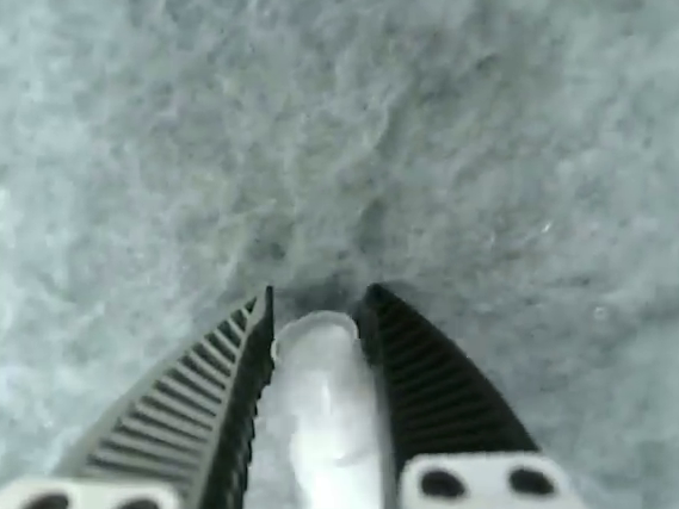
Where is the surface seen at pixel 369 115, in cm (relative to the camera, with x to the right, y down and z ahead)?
(0.6, -2.7, 10.5)

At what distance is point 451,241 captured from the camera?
0.114 meters

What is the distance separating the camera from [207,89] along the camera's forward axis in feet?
0.336

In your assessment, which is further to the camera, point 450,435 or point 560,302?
point 560,302

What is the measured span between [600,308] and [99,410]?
0.385 feet

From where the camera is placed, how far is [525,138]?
0.350ft

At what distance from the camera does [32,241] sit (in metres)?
0.113

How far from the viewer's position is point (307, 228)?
0.369ft

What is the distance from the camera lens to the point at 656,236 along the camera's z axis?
0.114m

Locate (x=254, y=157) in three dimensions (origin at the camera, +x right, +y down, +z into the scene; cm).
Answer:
(-1.7, -1.9, 10.7)

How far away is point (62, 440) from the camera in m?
0.132

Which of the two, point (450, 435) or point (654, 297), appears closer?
point (450, 435)

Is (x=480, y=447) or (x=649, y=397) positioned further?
(x=649, y=397)

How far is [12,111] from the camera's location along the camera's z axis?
10.4cm

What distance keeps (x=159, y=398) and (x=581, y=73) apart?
98mm

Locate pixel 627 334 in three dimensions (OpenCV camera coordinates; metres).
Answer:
(0.064, 0.018, 0.122)

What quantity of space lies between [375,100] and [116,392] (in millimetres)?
89

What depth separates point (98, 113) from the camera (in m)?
0.104

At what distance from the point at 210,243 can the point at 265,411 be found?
4.3 cm

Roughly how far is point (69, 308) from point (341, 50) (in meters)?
0.080

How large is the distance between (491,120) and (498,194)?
15 millimetres
